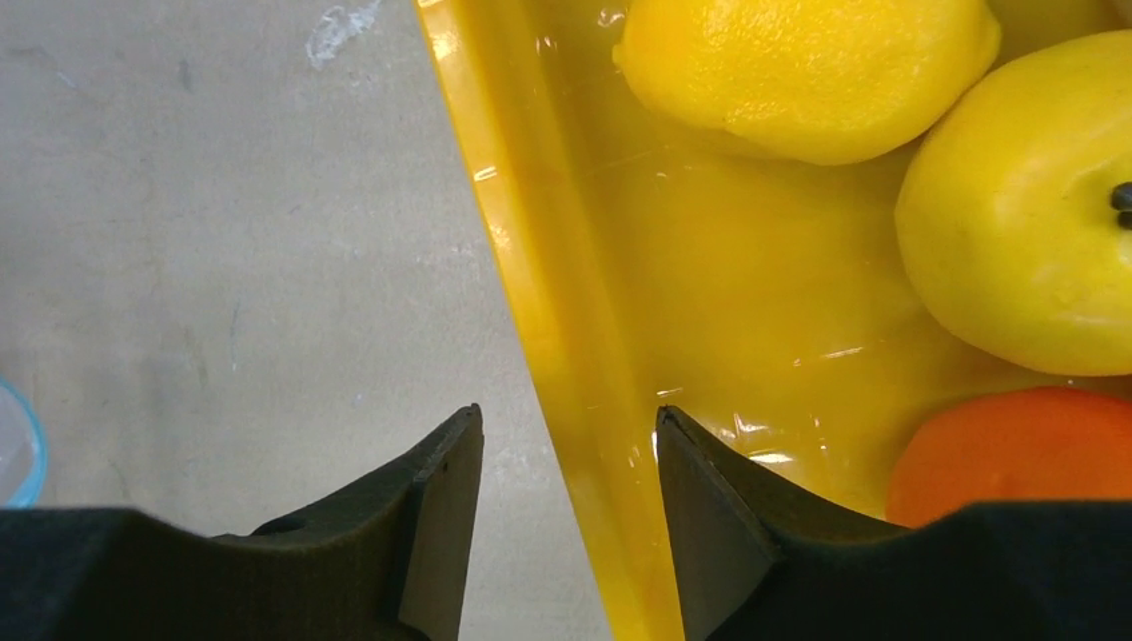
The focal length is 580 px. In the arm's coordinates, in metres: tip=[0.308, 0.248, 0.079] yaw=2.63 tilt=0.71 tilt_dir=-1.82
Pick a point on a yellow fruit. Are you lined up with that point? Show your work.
Yellow fruit: at (822, 79)
Going straight down, the gripper lands at: (570, 430)
Gap right in the picture ≈ 0.056 m
Gap up in the picture ≈ 0.083 m
Picture right, in the arm's axes = (cos(yaw), sin(yaw)) = (cos(2.63), sin(2.63)) = (-0.872, 0.490)
Picture up, in the arm's axes = (-sin(yaw), cos(yaw)) = (-0.490, -0.872)
Move = gap right × picture right + gap up × picture up = 0.056 × (-0.872, 0.490) + 0.083 × (-0.490, -0.872) = (-0.090, -0.045) m
Target = tip + move = (0.308, 0.248) + (-0.090, -0.045) = (0.218, 0.203) m
Length of the move = √((-0.090)² + (-0.045)²) = 0.101 m
Lined up (within 0.02 m)? 0.101 ≥ 0.02, so no
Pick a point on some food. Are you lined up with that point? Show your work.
Food: at (1035, 444)
Going straight down, the gripper lands at: (570, 430)
Gap right in the picture ≈ 0.112 m
Gap up in the picture ≈ 0.000 m
Picture right, in the arm's axes = (cos(yaw), sin(yaw)) = (cos(2.63), sin(2.63)) = (-0.872, 0.490)
Picture up, in the arm's axes = (-sin(yaw), cos(yaw)) = (-0.490, -0.872)
Move = gap right × picture right + gap up × picture up = 0.112 × (-0.872, 0.490) + 0.000 × (-0.490, -0.872) = (-0.098, 0.055) m
Target = tip + move = (0.308, 0.248) + (-0.098, 0.055) = (0.210, 0.303) m
Length of the move = √((-0.098)² + 0.055²) = 0.112 m
Lined up (within 0.02 m)? 0.112 ≥ 0.02, so no
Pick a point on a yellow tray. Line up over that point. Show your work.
Yellow tray: at (709, 294)
Going straight down, the gripper lands at: (570, 430)
Gap right in the picture ≈ 0.035 m
Gap up in the picture ≈ 0.031 m
Picture right, in the arm's axes = (cos(yaw), sin(yaw)) = (cos(2.63), sin(2.63)) = (-0.872, 0.490)
Picture up, in the arm's axes = (-sin(yaw), cos(yaw)) = (-0.490, -0.872)
Move = gap right × picture right + gap up × picture up = 0.035 × (-0.872, 0.490) + 0.031 × (-0.490, -0.872) = (-0.046, -0.010) m
Target = tip + move = (0.308, 0.248) + (-0.046, -0.010) = (0.262, 0.238) m
Length of the move = √((-0.046)² + (-0.010)²) = 0.047 m
Lined up already (within 0.02 m)? 0.047 ≥ 0.02, so no
